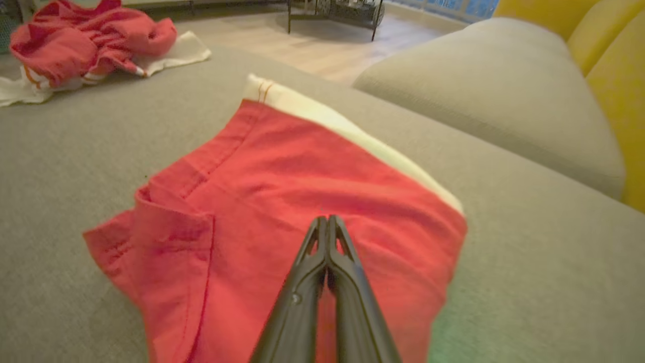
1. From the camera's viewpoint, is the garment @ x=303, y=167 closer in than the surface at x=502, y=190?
Yes.
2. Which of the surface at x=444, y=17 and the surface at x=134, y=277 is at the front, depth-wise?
surface at x=134, y=277
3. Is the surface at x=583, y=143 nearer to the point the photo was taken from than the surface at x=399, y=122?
No.
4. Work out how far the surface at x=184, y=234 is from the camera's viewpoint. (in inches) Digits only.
4.6
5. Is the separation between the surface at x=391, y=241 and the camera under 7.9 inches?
Yes.
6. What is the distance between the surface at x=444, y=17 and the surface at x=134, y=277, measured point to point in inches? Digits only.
163.3
